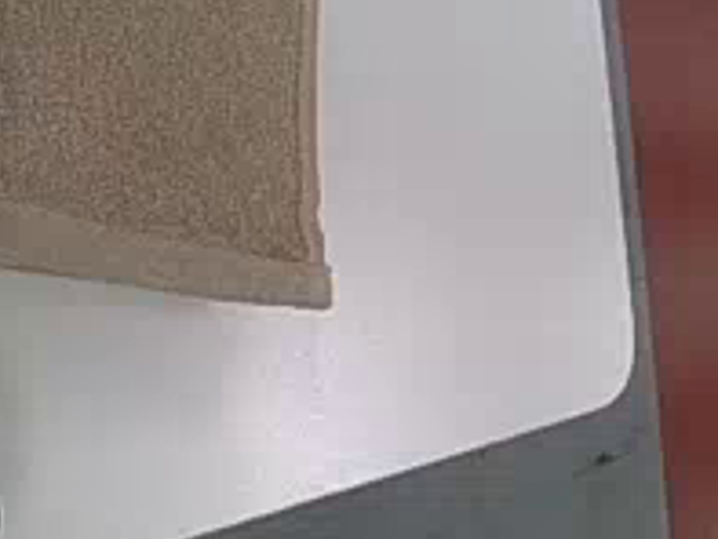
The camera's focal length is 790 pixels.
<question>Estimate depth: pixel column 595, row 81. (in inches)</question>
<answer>18.0in</answer>
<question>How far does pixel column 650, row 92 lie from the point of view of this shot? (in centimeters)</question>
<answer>224.1cm</answer>
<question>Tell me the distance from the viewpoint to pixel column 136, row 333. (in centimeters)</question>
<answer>26.2cm</answer>
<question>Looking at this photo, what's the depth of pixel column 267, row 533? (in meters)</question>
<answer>1.249m</answer>
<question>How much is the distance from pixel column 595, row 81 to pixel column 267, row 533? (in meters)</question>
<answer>0.993m</answer>
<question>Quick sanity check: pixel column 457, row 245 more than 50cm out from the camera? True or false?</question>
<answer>false</answer>
